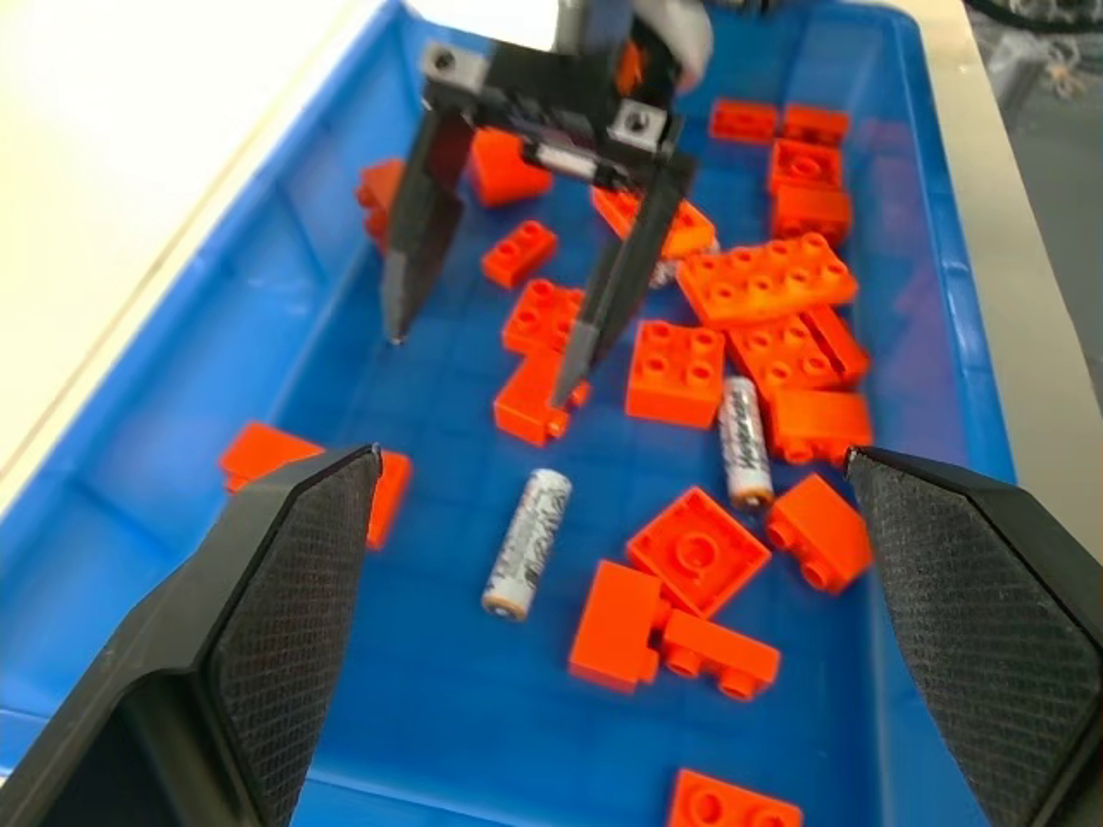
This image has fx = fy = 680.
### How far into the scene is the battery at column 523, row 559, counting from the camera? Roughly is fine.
The camera is 19 centimetres from the battery at column 523, row 559.

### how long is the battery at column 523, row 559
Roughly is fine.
It's about 5 centimetres long.

